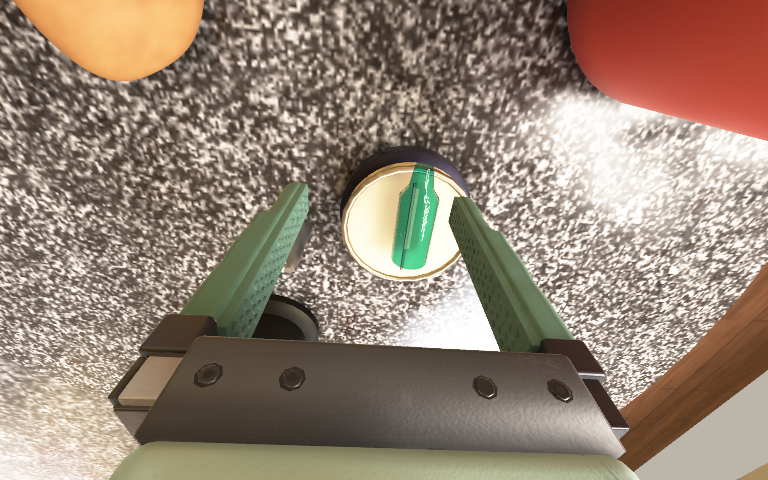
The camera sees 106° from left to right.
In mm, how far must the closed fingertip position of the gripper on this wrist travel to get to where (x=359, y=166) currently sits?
114

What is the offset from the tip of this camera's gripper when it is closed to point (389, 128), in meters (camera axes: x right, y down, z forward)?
(0.007, -0.078, 0.092)

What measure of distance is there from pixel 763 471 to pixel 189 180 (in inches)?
197.07

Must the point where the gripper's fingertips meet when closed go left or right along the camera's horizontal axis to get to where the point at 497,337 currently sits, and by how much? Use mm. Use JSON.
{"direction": "right", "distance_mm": 41}

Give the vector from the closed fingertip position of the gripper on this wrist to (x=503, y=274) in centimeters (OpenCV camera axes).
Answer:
(4.5, 3.3, -6.0)

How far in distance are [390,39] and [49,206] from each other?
0.369 m

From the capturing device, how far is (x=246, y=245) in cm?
10.5

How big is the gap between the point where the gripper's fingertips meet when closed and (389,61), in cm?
13.7

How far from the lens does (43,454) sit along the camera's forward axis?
1.923 ft

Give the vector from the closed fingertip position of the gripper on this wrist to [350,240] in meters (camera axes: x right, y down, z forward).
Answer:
(-0.029, 0.021, 0.102)

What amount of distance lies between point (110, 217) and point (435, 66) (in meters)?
0.350

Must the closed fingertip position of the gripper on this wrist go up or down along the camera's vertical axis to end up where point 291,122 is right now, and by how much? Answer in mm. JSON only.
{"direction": "up", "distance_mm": 81}

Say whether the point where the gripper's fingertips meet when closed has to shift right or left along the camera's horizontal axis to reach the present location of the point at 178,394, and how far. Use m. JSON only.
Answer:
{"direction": "left", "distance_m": 0.033}

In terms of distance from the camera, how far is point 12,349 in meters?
0.413

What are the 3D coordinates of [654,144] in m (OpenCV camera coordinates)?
(0.248, -0.088, 0.269)

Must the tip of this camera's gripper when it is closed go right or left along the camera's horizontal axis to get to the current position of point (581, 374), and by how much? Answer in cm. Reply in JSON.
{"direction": "right", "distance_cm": 5.1}

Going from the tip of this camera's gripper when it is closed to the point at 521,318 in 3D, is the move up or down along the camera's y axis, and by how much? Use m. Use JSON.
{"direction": "down", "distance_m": 0.045}

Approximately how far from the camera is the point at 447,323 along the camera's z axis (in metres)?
0.395

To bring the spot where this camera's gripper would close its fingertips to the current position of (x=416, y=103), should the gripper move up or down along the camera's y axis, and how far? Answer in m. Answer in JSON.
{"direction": "up", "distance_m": 0.095}

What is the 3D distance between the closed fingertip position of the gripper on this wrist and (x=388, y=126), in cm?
12.1
